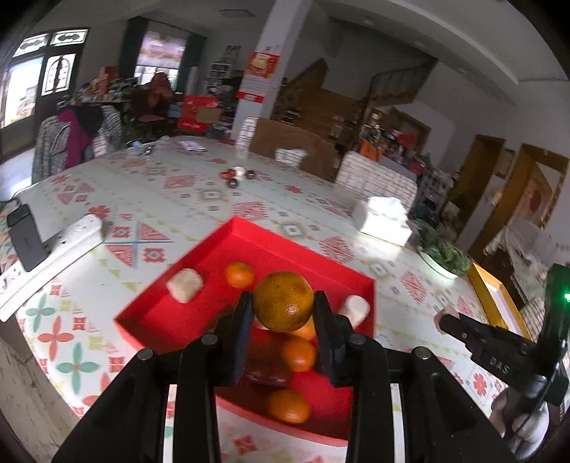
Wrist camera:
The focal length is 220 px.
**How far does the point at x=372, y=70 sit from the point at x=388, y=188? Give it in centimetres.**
434.5cm

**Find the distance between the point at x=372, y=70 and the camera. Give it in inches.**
130.8in

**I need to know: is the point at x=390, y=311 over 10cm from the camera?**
Yes

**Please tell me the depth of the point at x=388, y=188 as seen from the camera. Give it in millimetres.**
942mm

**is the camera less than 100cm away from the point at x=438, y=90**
No

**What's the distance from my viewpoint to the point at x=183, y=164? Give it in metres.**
0.529m

